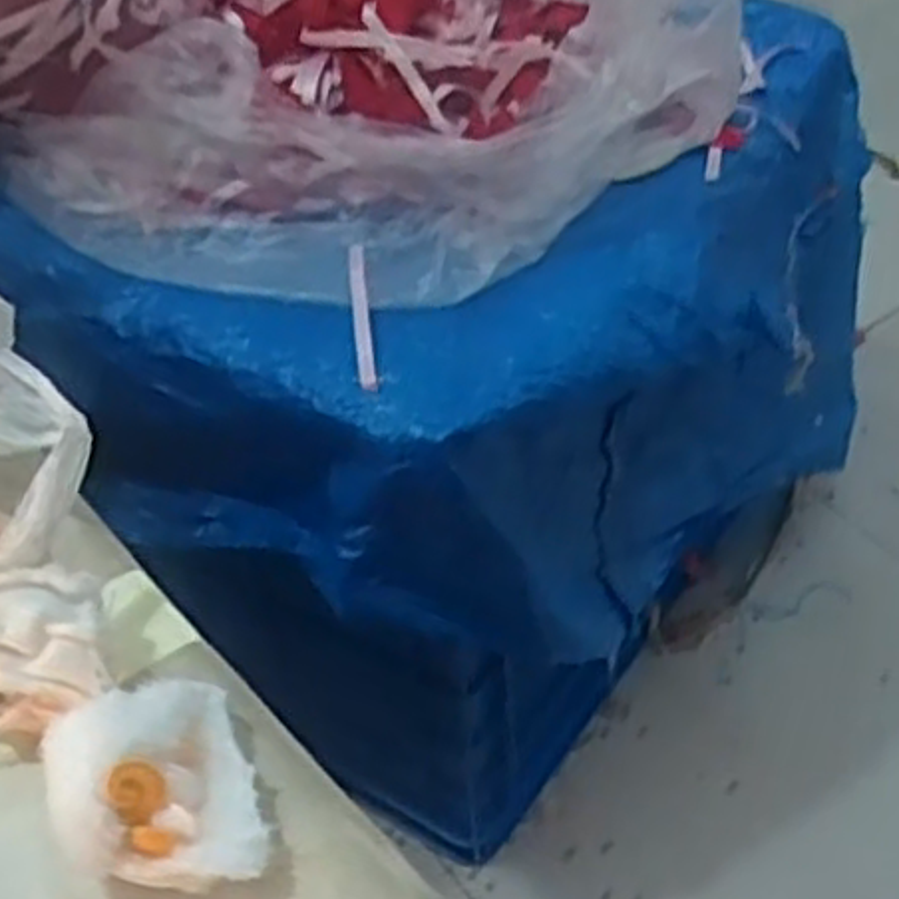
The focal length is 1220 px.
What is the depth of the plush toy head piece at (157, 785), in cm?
35.6
